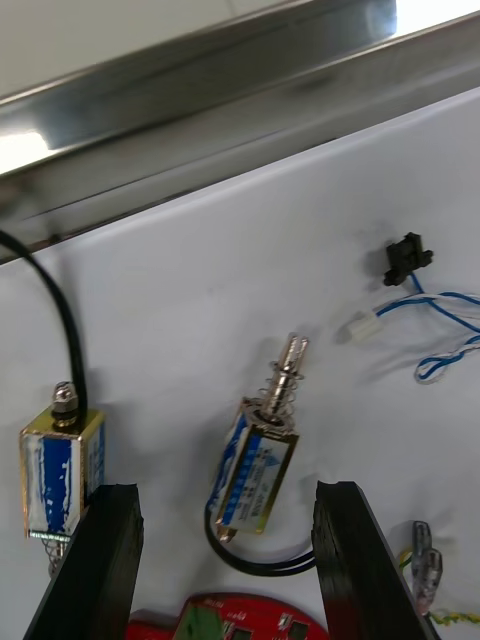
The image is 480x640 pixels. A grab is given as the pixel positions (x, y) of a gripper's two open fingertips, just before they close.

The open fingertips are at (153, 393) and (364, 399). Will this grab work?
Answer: No

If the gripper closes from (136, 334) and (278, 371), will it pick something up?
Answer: No

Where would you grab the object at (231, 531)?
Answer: [[182, 445], [312, 472]]

